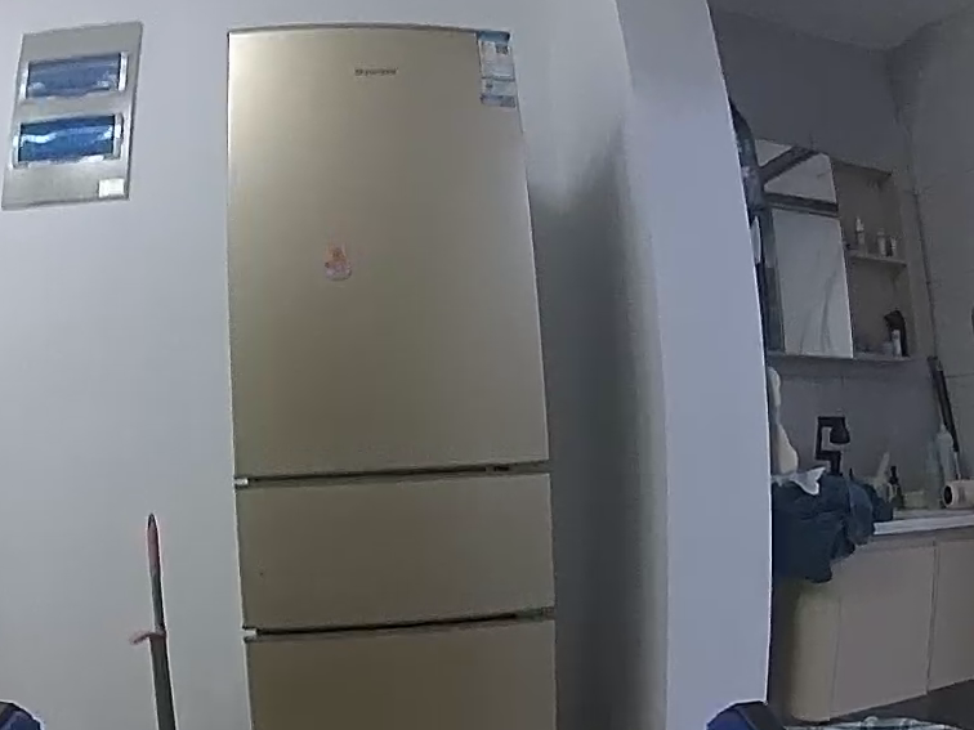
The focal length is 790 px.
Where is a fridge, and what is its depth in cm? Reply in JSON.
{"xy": [393, 506], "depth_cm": 128.1}
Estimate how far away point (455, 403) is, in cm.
129.3
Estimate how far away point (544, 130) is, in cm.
186.5
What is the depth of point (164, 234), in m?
1.743
